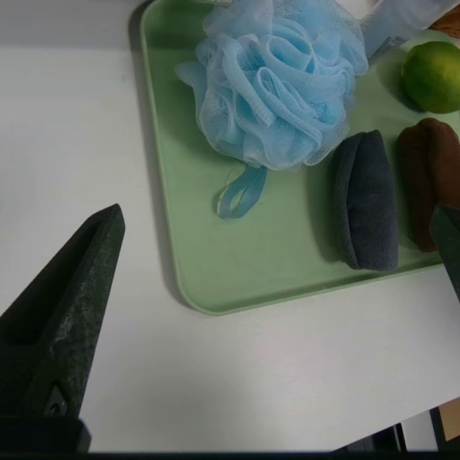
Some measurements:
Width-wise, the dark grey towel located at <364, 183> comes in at 51 millimeters.
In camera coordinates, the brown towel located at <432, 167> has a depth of 393 millimeters.
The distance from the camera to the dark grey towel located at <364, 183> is 353 millimeters.
